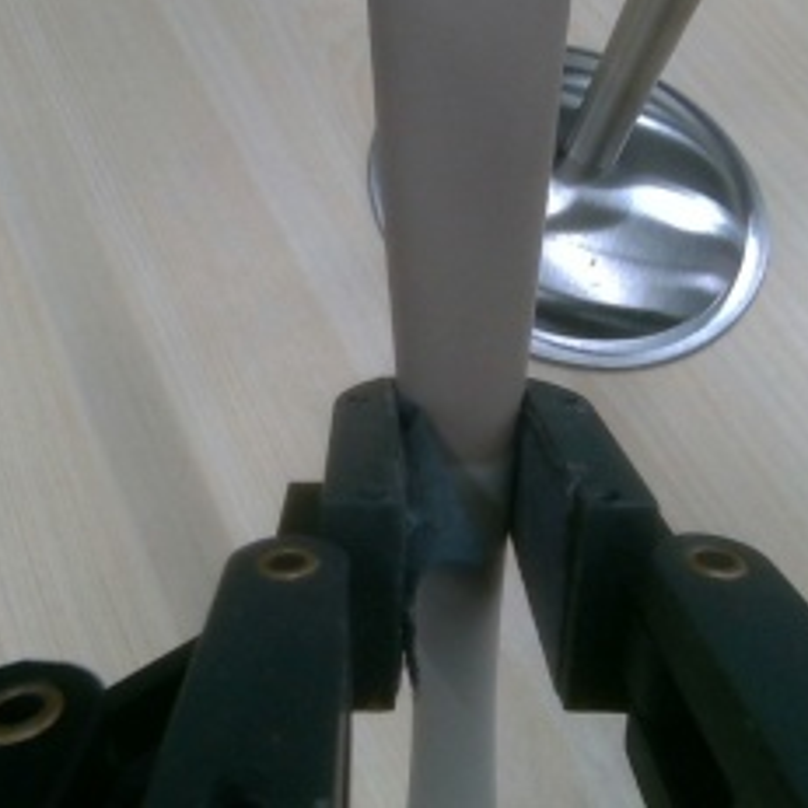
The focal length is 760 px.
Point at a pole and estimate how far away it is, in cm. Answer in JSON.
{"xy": [627, 64], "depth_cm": 23.2}
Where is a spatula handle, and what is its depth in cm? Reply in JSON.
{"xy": [466, 194], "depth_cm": 7.0}
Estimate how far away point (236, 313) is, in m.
0.241
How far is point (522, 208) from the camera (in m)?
0.072
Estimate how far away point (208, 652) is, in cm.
5.9
